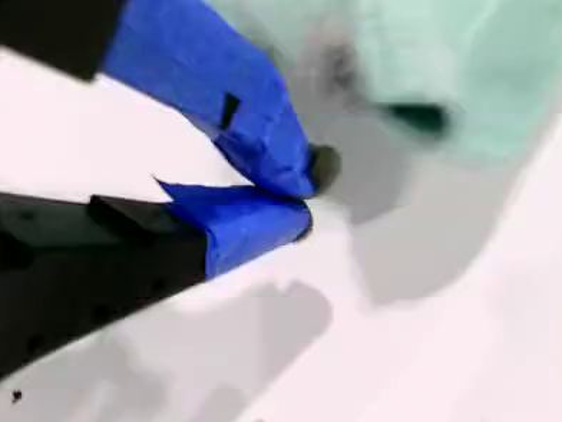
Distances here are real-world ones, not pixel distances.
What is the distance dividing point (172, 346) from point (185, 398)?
14 mm

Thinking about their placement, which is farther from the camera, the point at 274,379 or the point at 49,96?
the point at 49,96

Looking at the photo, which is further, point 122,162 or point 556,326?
point 122,162

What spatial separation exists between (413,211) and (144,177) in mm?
75

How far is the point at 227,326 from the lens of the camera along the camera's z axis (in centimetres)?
15.3

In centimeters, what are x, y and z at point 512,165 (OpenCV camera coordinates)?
(5.9, -1.3, 15.1)

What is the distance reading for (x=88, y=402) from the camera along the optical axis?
0.15 meters

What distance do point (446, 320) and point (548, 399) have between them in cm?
2.9

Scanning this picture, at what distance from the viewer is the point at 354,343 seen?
0.14m

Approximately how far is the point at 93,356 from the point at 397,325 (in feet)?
0.24

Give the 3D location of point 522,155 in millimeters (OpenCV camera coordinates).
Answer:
(62, -16, 152)

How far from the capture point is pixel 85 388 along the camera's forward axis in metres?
0.15

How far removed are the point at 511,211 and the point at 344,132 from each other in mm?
51

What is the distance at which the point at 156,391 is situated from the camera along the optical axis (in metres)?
0.15

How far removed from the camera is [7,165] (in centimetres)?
19.0

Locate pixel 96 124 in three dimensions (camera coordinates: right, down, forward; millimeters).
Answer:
(-51, -27, 190)

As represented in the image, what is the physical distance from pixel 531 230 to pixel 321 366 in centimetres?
6.2

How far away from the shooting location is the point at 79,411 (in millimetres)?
153

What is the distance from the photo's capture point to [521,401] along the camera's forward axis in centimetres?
12.7

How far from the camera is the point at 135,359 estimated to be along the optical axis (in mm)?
155
